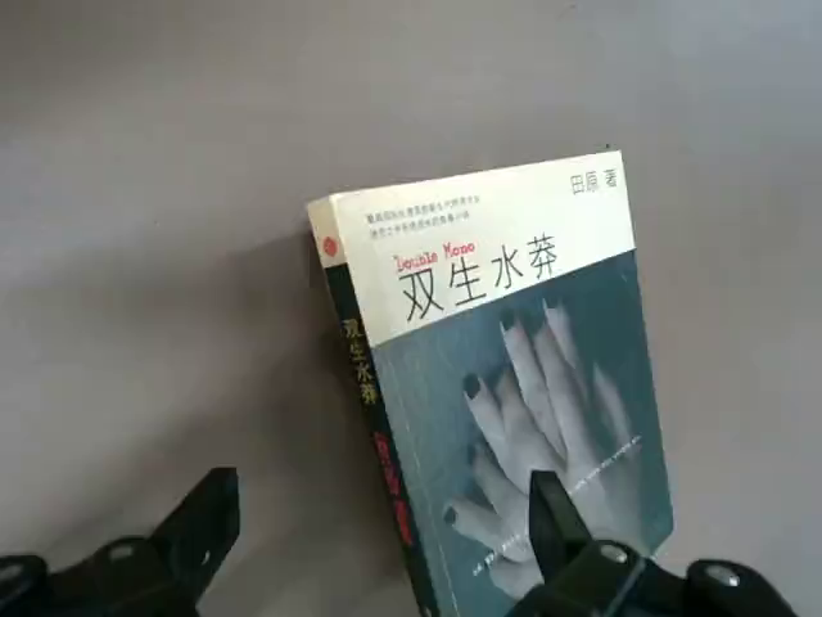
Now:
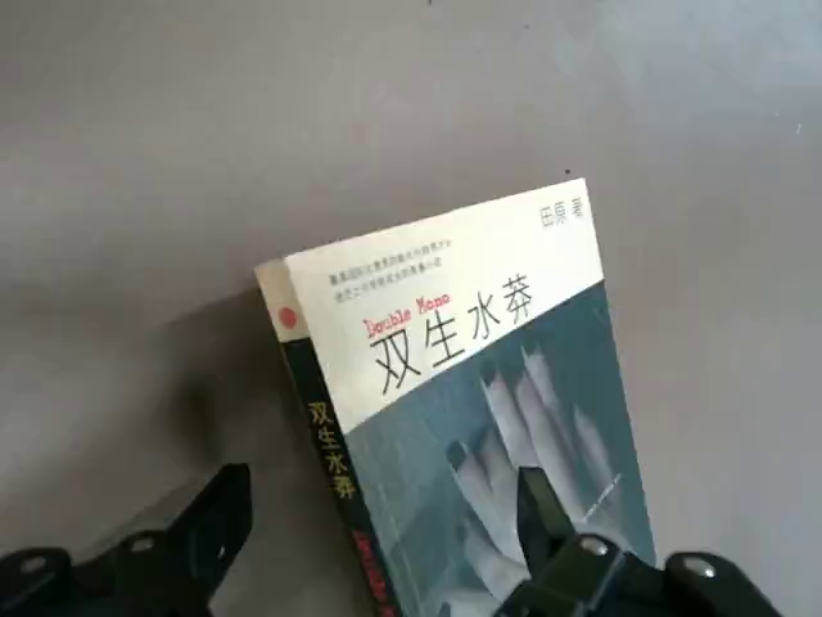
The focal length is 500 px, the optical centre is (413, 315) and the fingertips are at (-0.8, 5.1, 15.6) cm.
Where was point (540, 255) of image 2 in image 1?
[568, 218]
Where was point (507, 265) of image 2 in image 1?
[534, 224]
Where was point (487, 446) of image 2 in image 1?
[502, 384]
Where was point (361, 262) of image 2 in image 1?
[395, 207]
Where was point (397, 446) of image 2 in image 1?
[417, 368]
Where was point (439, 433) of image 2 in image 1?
[456, 364]
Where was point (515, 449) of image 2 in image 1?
[529, 390]
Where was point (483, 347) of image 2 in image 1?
[504, 295]
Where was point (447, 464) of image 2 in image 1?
[463, 392]
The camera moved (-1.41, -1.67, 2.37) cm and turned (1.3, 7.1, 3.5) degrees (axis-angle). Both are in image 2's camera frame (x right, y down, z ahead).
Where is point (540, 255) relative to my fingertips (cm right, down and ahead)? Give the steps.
Same point in image 1: (568, 218)
Lens distortion: small
With the camera's turn undone = (568, 218) rotated by (-1.3, -7.1, -3.5) degrees = (496, 225)
Disparity in x = 496 - 540 = -44 px
Pixels from centre = 496 - 413 = 83 px
Depth = (focal length * move right - pixels from centre * move ahead) / disparity = (500 * (-1.41) - 83 * 2.37) / (-44) = (-705 - 196.71) / (-44) = -901.71 / (-44) = 20.5 cm
Right of the camera = (x - centre x) * depth / focal length = (540 - 413) * 20.5 / 500 = 5.2 cm
Down from the camera = (y - centre y) * depth / focal length = (255 - 315) * 20.5 / 500 = -2.5 cm
From the fingertips = (right, down, depth) - fingertips = (5.2, -2.5, 20.5) - (-0.8, 5.1, 15.6) = (6.0, -7.6, 4.9) cm
Between the fingers? no
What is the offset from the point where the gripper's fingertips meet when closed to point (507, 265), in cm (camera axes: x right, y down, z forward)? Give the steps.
Same point in image 1: (534, 224)
Lens distortion: small
With the camera's turn undone = (534, 224) rotated by (-1.3, -7.1, -3.5) degrees = (464, 232)
Disparity in x = 464 - 507 = -43 px
Pixels from centre = 464 - 413 = 51 px
Depth = (focal length * move right - pixels from centre * move ahead) / disparity = (500 * (-1.41) - 51 * 2.37) / (-43) = (-705 - 120.87) / (-43) = -825.87 / (-43) = 19.2 cm
Right of the camera = (x - centre x) * depth / focal length = (507 - 413) * 19.2 / 500 = 3.6 cm
Down from the camera = (y - centre y) * depth / focal length = (265 - 315) * 19.2 / 500 = -1.9 cm
From the fingertips = (right, down, depth) - fingertips = (3.6, -1.9, 19.2) - (-0.8, 5.1, 15.6) = (4.4, -7.0, 3.6) cm
Between the fingers? no
